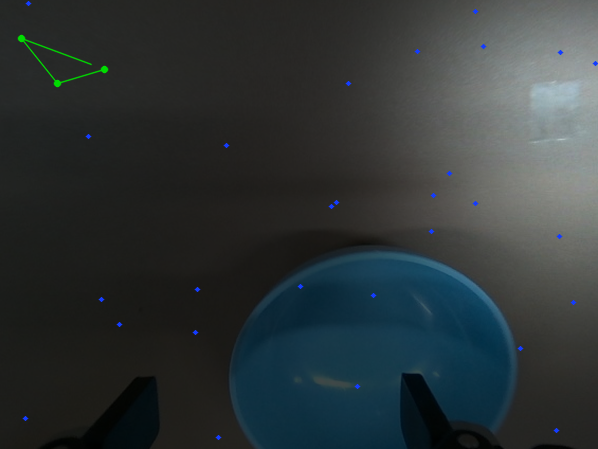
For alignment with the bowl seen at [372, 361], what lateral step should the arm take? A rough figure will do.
5 cm right
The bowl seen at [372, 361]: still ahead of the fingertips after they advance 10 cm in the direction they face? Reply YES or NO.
NO
